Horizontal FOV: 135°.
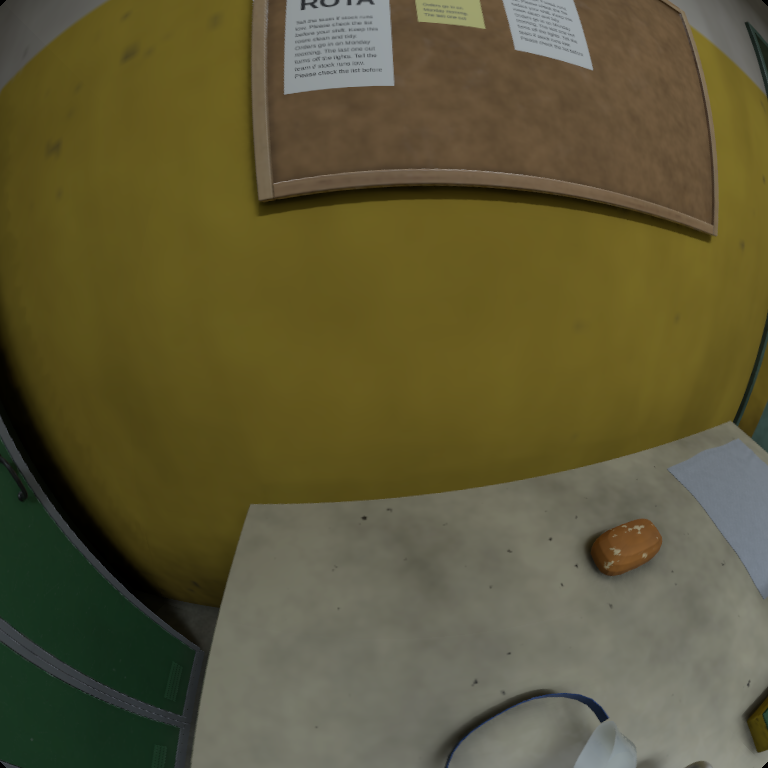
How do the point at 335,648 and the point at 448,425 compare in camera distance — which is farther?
the point at 448,425

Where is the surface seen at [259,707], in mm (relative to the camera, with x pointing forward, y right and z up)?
(207, -135, -350)

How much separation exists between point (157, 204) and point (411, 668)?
70.4 cm

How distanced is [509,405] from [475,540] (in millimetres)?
254

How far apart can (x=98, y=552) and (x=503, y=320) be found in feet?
5.004

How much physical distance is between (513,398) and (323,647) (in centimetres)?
49.2

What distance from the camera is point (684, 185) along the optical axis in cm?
34.9

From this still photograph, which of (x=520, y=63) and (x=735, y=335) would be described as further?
(x=735, y=335)

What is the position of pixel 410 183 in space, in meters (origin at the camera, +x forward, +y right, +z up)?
(0.368, 0.035, 0.262)

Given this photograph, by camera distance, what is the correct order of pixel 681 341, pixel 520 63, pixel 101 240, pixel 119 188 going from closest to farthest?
1. pixel 520 63
2. pixel 119 188
3. pixel 101 240
4. pixel 681 341

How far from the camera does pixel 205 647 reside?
0.763 m

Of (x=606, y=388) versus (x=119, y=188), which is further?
(x=606, y=388)

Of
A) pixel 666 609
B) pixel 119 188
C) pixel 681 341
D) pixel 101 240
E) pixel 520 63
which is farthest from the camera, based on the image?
pixel 681 341

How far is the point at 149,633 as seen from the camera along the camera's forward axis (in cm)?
53.4

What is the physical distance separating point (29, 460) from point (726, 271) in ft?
6.705

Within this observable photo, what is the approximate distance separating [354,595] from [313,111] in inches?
24.88

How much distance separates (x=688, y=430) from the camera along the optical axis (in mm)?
656

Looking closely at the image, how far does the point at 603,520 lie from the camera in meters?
0.398

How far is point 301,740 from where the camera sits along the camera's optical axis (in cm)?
17.7

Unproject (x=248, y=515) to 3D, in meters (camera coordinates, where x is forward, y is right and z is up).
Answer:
(0.475, -0.224, -0.217)

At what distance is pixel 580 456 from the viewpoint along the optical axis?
64.0cm

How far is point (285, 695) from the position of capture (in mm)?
225

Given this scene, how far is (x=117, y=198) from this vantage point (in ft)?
1.115
